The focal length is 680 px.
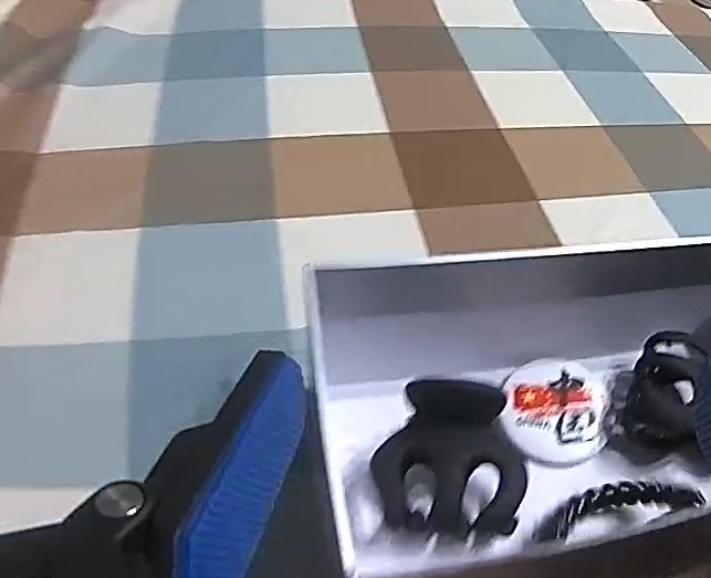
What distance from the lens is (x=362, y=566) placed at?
20.1 cm

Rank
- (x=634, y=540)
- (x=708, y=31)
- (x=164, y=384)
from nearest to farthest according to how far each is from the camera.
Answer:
(x=634, y=540), (x=164, y=384), (x=708, y=31)

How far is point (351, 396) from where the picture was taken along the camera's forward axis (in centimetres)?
24.3

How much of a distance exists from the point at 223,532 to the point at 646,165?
0.34 metres

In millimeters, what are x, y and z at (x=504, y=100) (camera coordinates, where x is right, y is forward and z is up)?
(88, 389, 113)

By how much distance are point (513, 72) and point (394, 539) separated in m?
0.31

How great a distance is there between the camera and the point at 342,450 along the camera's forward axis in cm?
22.9

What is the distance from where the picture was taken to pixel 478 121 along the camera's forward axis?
0.37 metres

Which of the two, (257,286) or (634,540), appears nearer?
(634,540)

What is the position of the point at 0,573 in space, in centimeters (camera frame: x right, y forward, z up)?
(-4.7, 7.3, -3.7)

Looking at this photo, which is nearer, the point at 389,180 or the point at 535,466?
the point at 535,466

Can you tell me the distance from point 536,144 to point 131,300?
22.8 cm

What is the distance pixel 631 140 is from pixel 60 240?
0.31 m

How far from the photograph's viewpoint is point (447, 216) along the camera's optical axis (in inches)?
12.41

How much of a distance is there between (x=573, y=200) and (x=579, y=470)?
15.4 centimetres

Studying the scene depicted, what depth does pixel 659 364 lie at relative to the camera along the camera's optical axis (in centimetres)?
22.2

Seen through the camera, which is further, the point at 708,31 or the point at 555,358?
the point at 708,31

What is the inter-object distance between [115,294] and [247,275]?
5.7 centimetres

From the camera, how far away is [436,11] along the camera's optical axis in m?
0.47

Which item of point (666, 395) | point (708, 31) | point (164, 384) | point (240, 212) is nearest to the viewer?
point (666, 395)

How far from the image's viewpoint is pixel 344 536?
0.483 ft

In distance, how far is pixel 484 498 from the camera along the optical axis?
20.9 centimetres

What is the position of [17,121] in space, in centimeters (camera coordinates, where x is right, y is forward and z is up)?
(-19.9, 35.1, 8.7)
